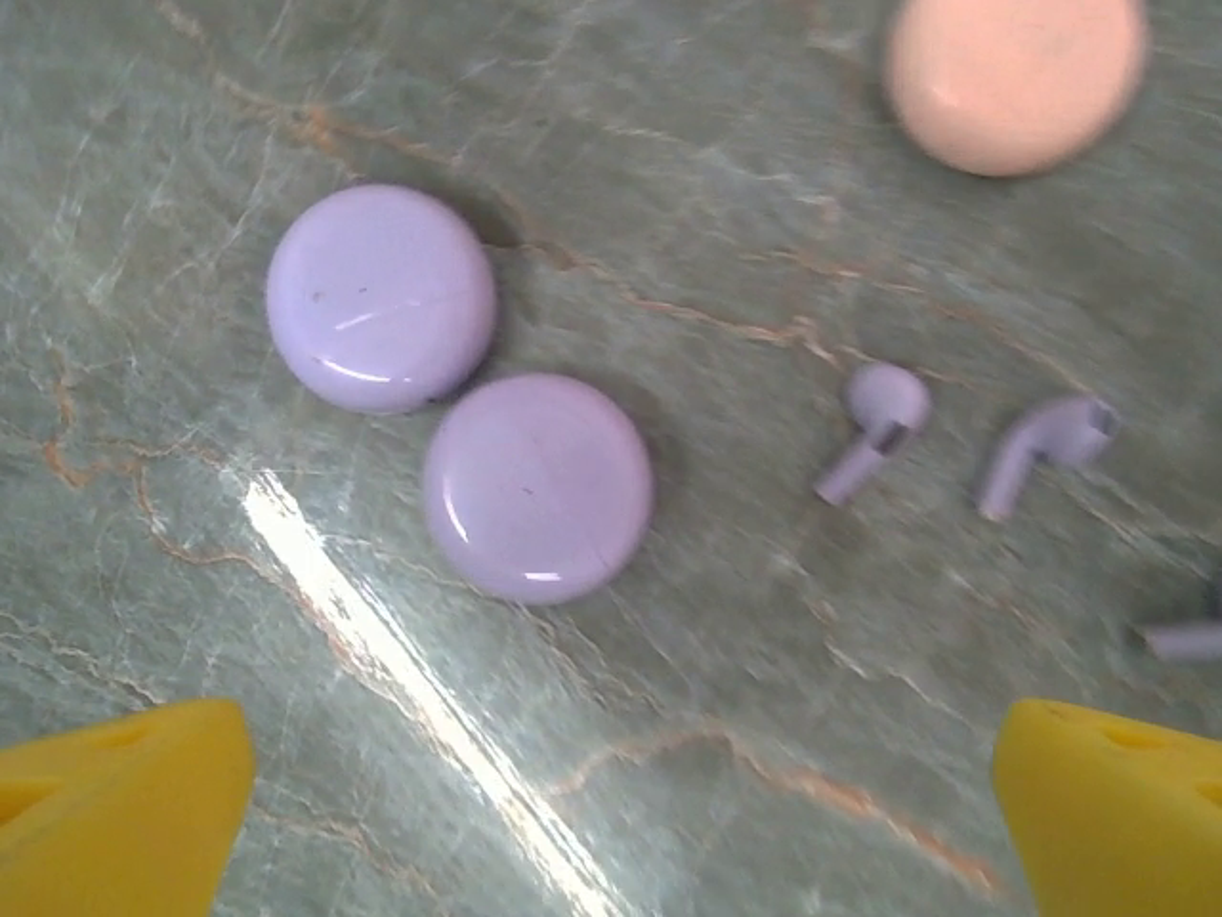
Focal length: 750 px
Q: If you pan a magnifier downward starting at the photo's top edge, which of the lilac disc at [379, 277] or the lilac earbud at [1066, 430] does it pass over first?
a) the lilac earbud b) the lilac disc
A: b
Q: Which way, leftward or rightward in the camera's view, must the lilac disc be slid to knock into the lilac earbud at [1066, 430]?
a) leftward b) rightward
A: b
Q: If arms enter from the left and right edges of the photo and the nearer arm always does the grasp, should the right arm take the lilac disc?
a) no b) yes
A: a
Q: Assuming grippers parked at each side edge of the image and the closer one picks things up, will the left gripper pick up the lilac earbud at [1066, 430]?
a) no b) yes
A: a
